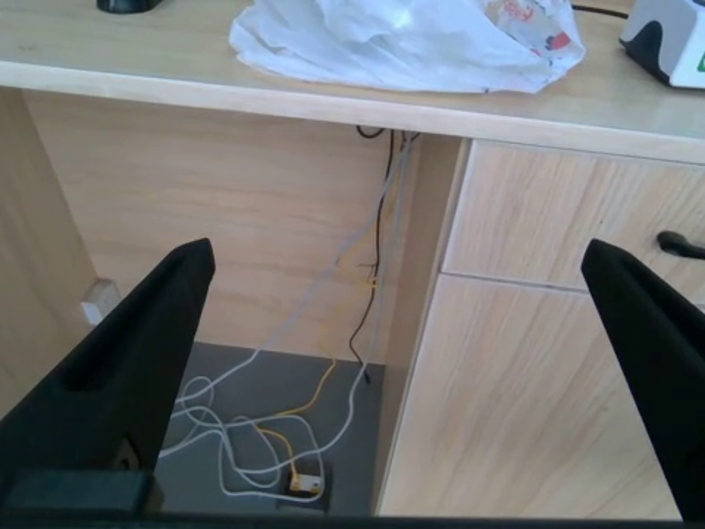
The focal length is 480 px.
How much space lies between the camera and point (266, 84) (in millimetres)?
317

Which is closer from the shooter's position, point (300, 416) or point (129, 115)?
point (129, 115)

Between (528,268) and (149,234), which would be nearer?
(528,268)

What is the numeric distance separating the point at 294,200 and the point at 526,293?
25.67 inches

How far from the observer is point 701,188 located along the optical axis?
319mm

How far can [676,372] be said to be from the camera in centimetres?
9.2

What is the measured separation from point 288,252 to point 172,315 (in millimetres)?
962

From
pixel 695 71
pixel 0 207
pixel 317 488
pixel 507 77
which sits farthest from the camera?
pixel 317 488

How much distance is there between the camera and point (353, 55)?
316mm

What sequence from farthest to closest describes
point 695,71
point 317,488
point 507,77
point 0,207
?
point 317,488 → point 0,207 → point 695,71 → point 507,77

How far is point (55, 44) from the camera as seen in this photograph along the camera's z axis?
0.361 m

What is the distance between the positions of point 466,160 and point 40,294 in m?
0.987

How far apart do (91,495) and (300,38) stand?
1.093 feet

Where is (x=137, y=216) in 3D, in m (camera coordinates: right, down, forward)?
(-0.460, -0.103, 1.063)

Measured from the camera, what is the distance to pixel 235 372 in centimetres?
124.9

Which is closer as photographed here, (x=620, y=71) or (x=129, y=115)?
(x=620, y=71)

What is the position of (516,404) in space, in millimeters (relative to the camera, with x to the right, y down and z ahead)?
(172, 147, 500)

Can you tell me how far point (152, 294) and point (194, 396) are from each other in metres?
1.193

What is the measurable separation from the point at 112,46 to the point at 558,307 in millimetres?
403

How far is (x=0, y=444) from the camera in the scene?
7.1 cm

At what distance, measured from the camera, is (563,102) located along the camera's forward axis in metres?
0.338

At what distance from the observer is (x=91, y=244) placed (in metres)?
1.139

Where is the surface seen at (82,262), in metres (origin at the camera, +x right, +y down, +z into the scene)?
(-0.615, -0.005, 1.132)
